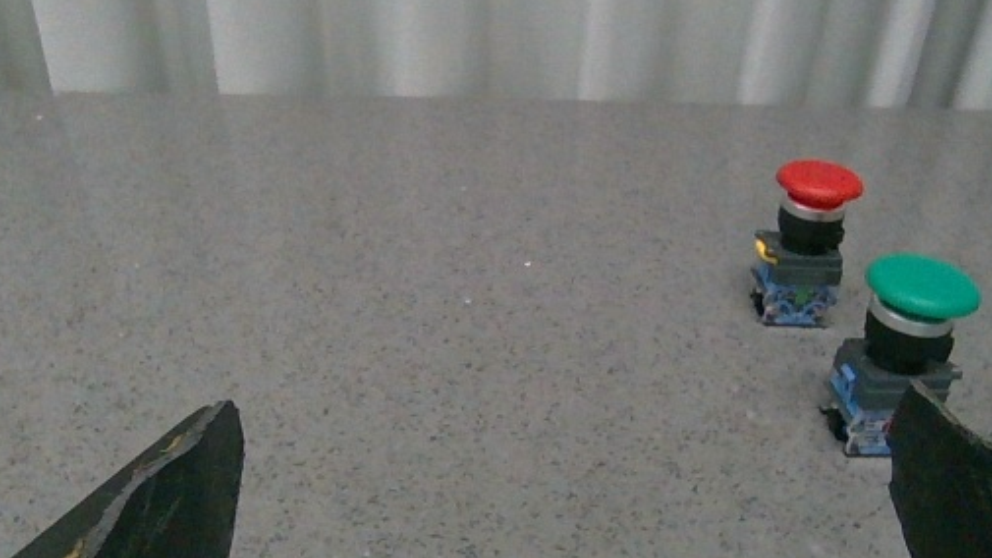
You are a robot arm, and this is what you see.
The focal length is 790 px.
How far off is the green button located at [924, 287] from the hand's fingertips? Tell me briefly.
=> approx 236 mm
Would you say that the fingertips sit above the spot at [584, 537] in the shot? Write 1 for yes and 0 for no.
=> 1.
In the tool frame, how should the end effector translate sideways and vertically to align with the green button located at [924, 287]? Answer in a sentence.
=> Go 152 mm to the right and 82 mm down.
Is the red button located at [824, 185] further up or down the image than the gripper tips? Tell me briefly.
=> The red button located at [824, 185] is further up in the image.
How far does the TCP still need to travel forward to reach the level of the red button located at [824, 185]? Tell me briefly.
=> About 242 mm, forward only.
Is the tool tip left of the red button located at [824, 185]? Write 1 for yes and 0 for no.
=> 1
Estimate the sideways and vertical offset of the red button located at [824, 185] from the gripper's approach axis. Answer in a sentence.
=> Aligning the claw with the red button located at [824, 185] in the gripper's own frame takes 146 mm to the right and 79 mm down.
